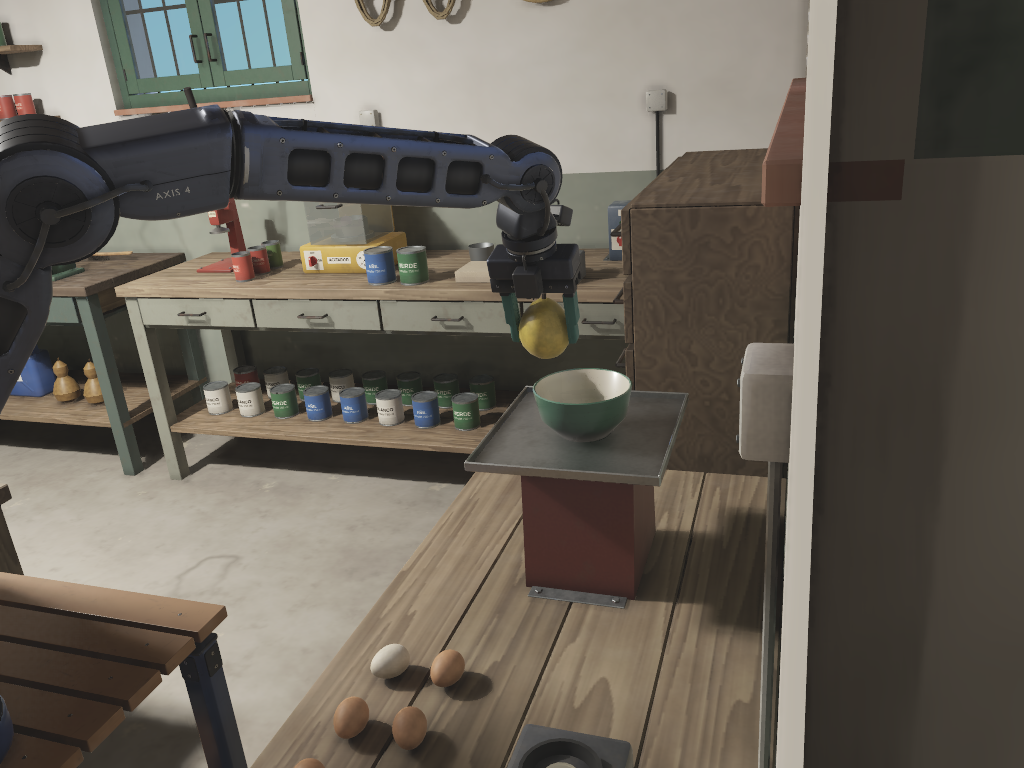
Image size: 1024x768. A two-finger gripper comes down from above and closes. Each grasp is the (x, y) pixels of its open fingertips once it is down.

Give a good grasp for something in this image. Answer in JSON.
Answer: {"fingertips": [[425, 681], [472, 673]]}

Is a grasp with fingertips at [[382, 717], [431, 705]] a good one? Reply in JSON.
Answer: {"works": false, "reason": "misses"}

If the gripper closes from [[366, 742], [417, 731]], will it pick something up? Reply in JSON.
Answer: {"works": false, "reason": "finger_hits_object"}

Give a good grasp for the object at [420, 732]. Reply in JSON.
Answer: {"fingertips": [[386, 743], [436, 732]]}

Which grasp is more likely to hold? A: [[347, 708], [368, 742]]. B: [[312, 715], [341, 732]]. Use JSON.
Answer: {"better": "A", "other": "finger_hits_object"}

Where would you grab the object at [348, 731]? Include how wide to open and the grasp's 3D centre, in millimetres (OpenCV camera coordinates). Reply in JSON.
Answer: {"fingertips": [[325, 727], [378, 726]], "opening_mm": 67, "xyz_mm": [-198, 425, 1035]}

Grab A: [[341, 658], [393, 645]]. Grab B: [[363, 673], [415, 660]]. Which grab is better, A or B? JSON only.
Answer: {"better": "B", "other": "misses"}

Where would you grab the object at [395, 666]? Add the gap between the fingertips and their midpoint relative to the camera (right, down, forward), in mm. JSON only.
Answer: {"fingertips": [[366, 674], [415, 666]], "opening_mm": 67, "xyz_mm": [-164, 386, 1128]}

